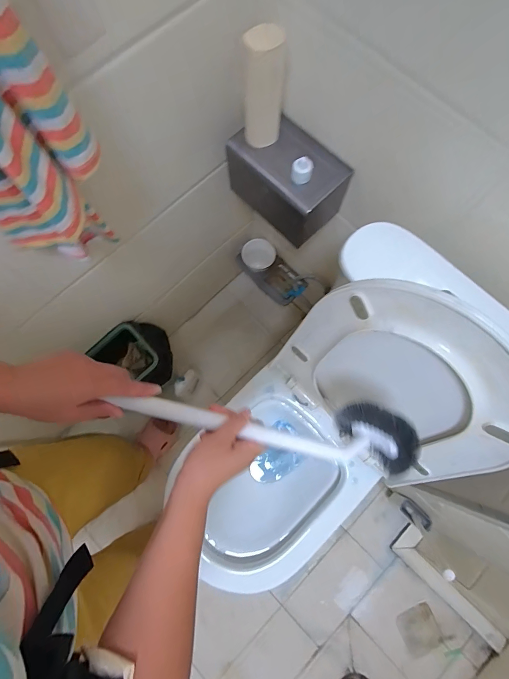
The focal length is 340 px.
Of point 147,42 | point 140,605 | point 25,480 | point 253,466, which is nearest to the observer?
point 140,605

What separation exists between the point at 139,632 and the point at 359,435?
0.949 feet

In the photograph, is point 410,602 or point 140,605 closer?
point 140,605

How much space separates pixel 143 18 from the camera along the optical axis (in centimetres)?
40.2

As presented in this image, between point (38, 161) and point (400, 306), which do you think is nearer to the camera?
point (38, 161)

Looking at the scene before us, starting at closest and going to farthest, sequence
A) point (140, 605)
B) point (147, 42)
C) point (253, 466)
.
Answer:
point (140, 605), point (147, 42), point (253, 466)

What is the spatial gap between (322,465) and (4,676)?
29.95 inches

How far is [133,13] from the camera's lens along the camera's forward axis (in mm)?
391

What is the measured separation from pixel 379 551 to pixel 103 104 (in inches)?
53.27

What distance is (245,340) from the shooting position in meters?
1.249

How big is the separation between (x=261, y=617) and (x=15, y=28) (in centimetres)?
140.8

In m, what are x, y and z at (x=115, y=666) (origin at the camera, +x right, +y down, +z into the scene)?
(-0.107, 0.252, 0.261)

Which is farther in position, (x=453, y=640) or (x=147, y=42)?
(x=453, y=640)

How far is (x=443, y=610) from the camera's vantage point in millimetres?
1075

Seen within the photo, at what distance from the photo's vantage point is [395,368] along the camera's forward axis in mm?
556

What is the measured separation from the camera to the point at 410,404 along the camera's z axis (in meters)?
0.565

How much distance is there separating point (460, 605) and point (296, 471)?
720mm

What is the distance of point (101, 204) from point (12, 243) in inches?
7.12

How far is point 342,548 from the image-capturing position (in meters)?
1.136

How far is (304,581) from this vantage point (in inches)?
42.70

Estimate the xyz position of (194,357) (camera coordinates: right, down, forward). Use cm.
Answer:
(-22.5, 6.6, 125.9)

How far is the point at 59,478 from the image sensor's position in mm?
571

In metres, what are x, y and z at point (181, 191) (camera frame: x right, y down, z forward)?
(-0.149, -0.301, 0.685)
